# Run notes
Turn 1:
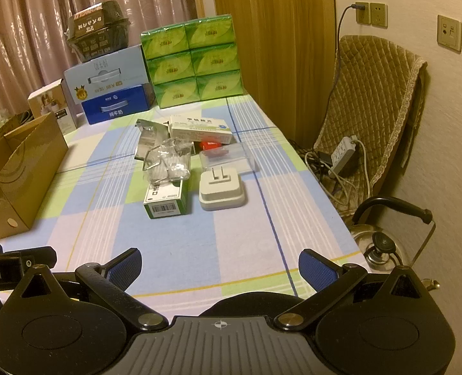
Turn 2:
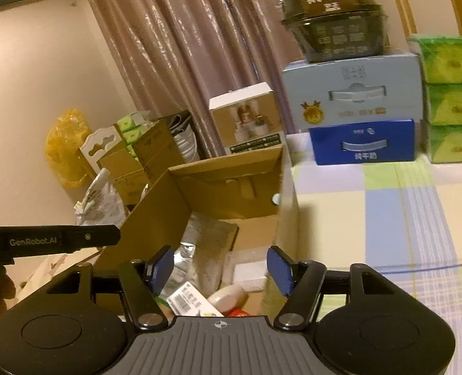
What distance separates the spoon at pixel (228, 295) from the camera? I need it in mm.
277 mm
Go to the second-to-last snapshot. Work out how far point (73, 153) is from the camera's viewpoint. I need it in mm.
561 mm
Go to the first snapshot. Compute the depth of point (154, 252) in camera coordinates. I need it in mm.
292 mm
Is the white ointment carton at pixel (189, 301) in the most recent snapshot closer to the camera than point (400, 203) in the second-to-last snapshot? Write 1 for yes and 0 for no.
1
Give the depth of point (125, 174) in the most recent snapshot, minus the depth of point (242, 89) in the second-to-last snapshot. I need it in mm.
417 mm
